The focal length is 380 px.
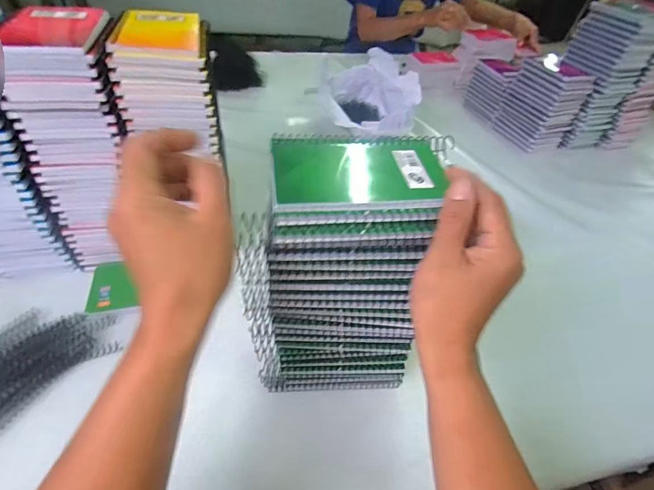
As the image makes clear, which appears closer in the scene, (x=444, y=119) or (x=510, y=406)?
(x=510, y=406)

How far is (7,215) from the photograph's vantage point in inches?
17.22

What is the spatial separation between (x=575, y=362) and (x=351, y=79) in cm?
79.1

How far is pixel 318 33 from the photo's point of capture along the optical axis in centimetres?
241.1

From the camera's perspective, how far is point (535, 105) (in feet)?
2.827

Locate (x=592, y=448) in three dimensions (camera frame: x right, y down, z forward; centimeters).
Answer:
(47.8, 36.6, 68.8)

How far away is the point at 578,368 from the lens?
2.359ft

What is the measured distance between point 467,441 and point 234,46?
102.0 centimetres

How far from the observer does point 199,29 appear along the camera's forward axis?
43.2 centimetres

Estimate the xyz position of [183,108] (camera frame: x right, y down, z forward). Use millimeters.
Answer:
(-149, -142, 398)

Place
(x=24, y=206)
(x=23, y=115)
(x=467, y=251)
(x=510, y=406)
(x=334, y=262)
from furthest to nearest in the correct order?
(x=510, y=406) → (x=24, y=206) → (x=23, y=115) → (x=334, y=262) → (x=467, y=251)

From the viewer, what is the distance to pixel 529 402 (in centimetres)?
77.9

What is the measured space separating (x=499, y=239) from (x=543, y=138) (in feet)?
2.538

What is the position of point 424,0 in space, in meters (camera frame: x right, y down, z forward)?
(0.347, -0.872, 1.364)

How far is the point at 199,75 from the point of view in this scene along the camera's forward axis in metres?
0.384

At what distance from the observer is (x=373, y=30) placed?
4.157 ft

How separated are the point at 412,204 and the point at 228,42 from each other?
910 mm

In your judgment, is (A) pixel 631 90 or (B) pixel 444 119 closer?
(A) pixel 631 90

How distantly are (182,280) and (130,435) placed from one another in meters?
0.088

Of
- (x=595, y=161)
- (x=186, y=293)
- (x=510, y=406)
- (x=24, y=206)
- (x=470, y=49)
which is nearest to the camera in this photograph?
(x=186, y=293)

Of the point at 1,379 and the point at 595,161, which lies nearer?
the point at 1,379

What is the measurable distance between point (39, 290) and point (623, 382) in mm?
907

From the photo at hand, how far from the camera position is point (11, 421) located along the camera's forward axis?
37.6 cm
